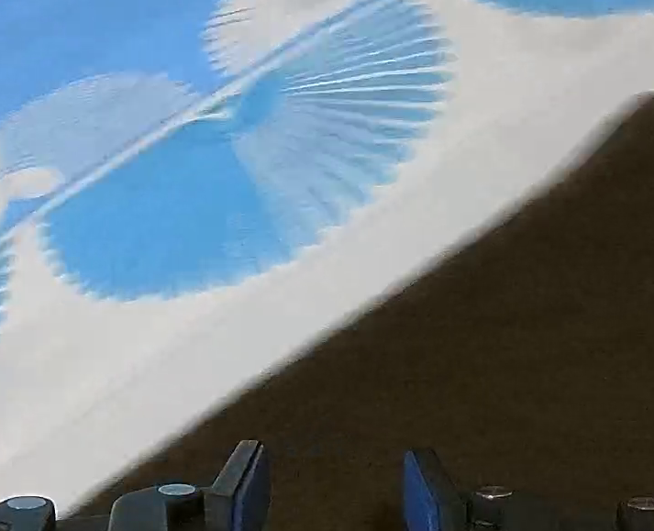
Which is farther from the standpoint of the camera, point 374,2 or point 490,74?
point 374,2

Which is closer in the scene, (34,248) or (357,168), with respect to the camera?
(357,168)

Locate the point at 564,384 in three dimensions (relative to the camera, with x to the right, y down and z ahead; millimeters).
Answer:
(78, 39, 213)

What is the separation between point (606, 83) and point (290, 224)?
177mm

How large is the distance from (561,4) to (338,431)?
0.296 meters

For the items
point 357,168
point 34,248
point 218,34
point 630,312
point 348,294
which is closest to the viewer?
point 630,312

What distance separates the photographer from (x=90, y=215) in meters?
0.394

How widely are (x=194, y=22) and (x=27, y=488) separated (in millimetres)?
365

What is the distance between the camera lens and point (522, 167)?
30.7 centimetres

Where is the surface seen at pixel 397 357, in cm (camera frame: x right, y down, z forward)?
(2.4, 3.2, 23.6)

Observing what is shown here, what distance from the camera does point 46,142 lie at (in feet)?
1.539

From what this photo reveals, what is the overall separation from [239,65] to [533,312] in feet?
0.943

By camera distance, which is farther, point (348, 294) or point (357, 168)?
point (357, 168)

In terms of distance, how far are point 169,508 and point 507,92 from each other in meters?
0.303

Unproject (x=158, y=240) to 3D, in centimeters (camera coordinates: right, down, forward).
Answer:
(-9.0, -1.4, 35.8)

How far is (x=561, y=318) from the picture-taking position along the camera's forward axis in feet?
0.741

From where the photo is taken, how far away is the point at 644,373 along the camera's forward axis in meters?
0.206

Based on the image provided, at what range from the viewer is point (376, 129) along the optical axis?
0.355m

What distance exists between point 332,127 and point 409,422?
194 mm

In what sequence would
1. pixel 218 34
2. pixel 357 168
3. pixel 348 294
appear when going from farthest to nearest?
pixel 218 34
pixel 357 168
pixel 348 294

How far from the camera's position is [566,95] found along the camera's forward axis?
327mm

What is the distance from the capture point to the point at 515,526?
0.084m

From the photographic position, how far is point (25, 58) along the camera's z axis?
59.0cm
